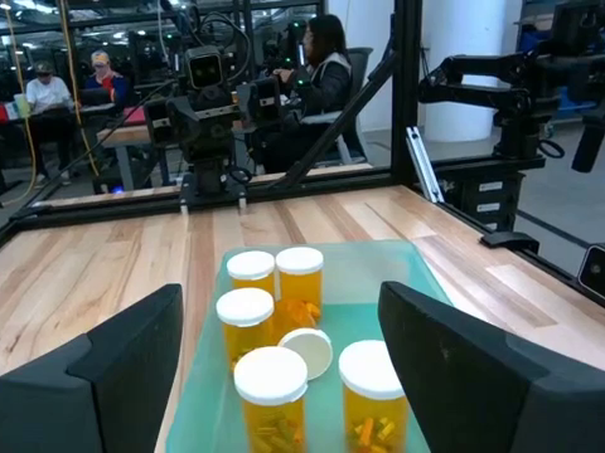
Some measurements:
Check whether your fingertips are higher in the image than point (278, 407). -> Yes.
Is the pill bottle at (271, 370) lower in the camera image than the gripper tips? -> Yes.
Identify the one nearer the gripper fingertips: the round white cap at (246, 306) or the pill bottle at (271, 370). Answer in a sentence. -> The pill bottle is nearest.
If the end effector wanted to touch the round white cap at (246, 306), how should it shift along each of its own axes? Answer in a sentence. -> You'd move 12 mm to the left, 113 mm down and 190 mm forward.
